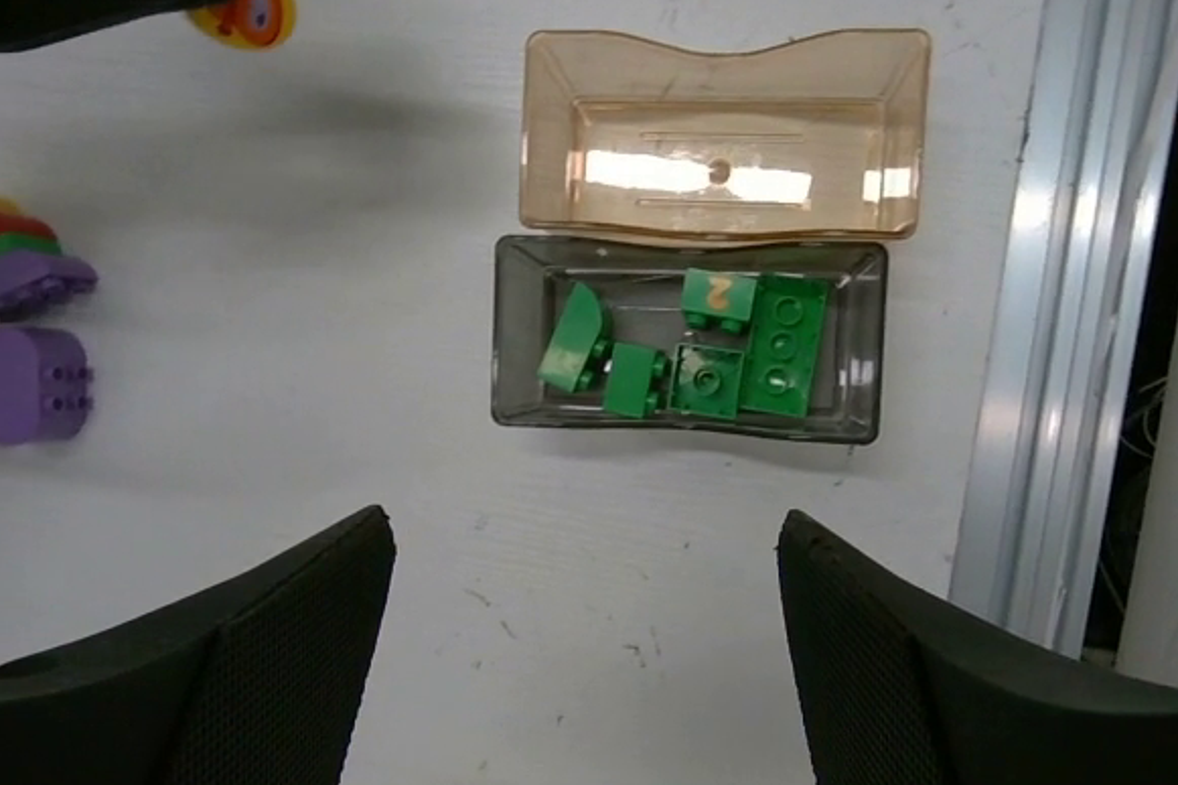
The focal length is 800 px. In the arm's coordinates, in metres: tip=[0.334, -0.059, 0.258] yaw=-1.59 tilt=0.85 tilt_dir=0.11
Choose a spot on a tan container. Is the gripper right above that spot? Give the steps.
Tan container: at (870, 132)
Spot straight below the gripper: (674, 448)
Error right in the image: about 0.090 m
Error up in the image: about 0.150 m
Image right, in the arm's axes = (cos(yaw), sin(yaw)) = (cos(-1.59), sin(-1.59)) = (-0.019, -1.000)
Image up, in the arm's axes = (-sin(yaw), cos(yaw)) = (1.000, -0.019)
Move = error right * image right + error up * image up = 0.090 * (-0.019, -1.000) + 0.150 * (1.000, -0.019) = (0.148, -0.093) m
New position = tip + move = (0.334, -0.059) + (0.148, -0.093) = (0.482, -0.152) m
Distance to move = sqrt(0.148^2 + (-0.093)^2) = 0.175 m
Lined up (within 0.02 m)? 0.175 >= 0.02, so no
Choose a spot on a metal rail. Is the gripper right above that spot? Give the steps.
Metal rail: at (1053, 284)
Spot straight below the gripper: (674, 448)
Error right in the image: about 0.179 m
Error up in the image: about 0.081 m
Image right, in the arm's axes = (cos(yaw), sin(yaw)) = (cos(-1.59), sin(-1.59)) = (-0.019, -1.000)
Image up, in the arm's axes = (-sin(yaw), cos(yaw)) = (1.000, -0.019)
Move = error right * image right + error up * image up = 0.179 * (-0.019, -1.000) + 0.081 * (1.000, -0.019) = (0.078, -0.181) m
New position = tip + move = (0.334, -0.059) + (0.078, -0.181) = (0.412, -0.240) m
Distance to move = sqrt(0.078^2 + (-0.181)^2) = 0.197 m
Lined up (within 0.02 m)? 0.197 >= 0.02, so no
